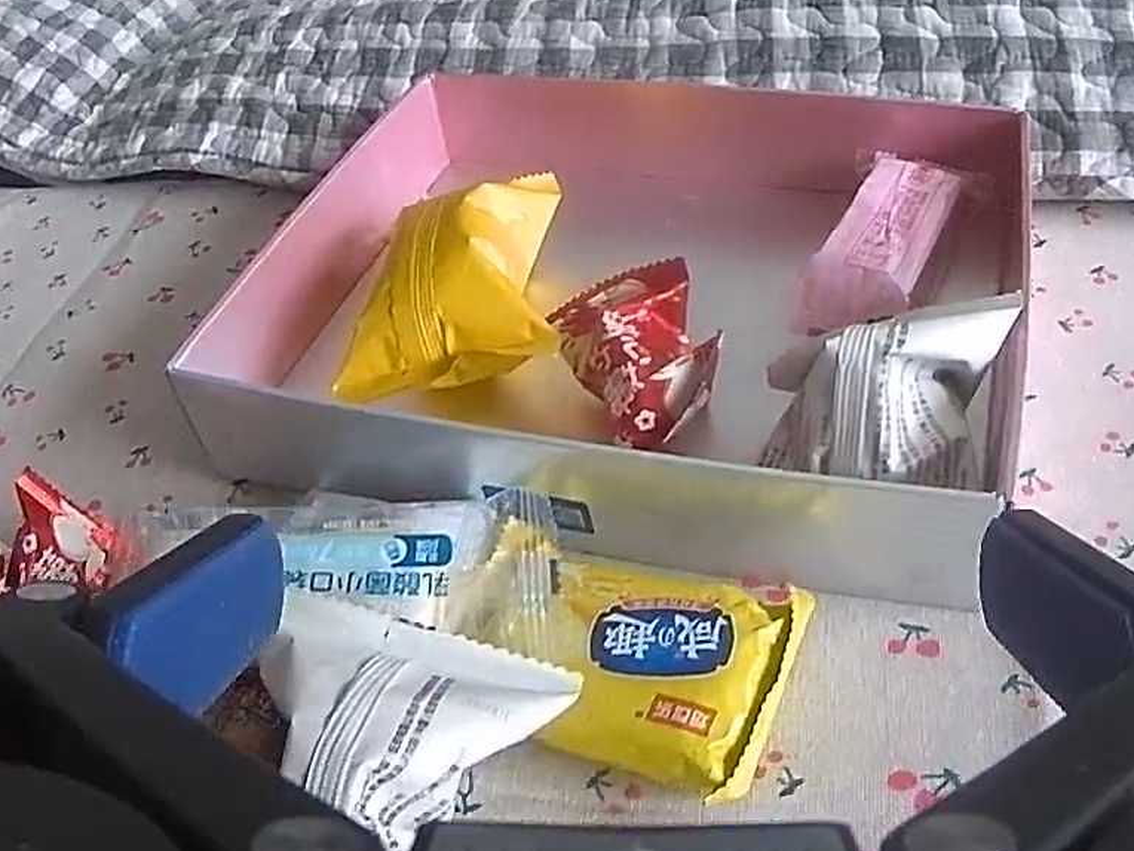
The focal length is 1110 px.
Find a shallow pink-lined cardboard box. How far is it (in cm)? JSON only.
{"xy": [726, 177], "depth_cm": 45.5}
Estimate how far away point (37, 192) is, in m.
0.557
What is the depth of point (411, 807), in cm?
20.4
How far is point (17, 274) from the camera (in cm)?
49.2
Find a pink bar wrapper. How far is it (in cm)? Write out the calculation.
Pixel: (866, 271)
Edges: (833, 232), (923, 272)
Span in the image = √((923 - 833)² + (272 - 232)²) = 98 px
Physical span ≈ 3.4 cm
Depth = focal length × physical span / span in the image = 1110 × 3.4 / 98 = 38.5 cm
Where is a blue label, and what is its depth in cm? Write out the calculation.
Pixel: (636, 640)
Edges: (590, 640), (732, 640)
Span in the image = 732 - 590 = 142 px
Physical span ≈ 3.4 cm
Depth = focal length × physical span / span in the image = 1110 × 3.4 / 142 = 26.6 cm
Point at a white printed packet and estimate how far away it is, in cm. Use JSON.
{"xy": [397, 707], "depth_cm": 21.3}
